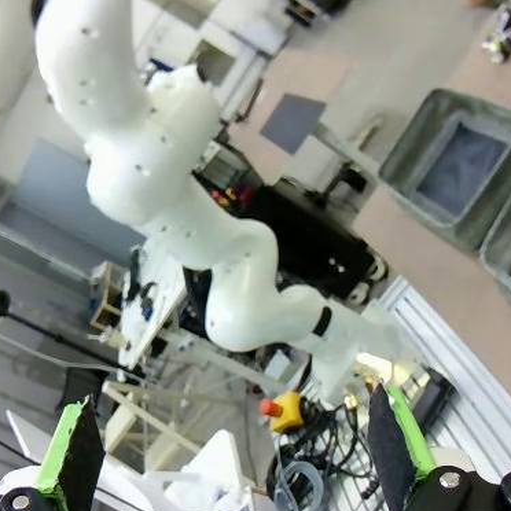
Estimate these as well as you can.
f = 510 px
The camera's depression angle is 22 degrees.
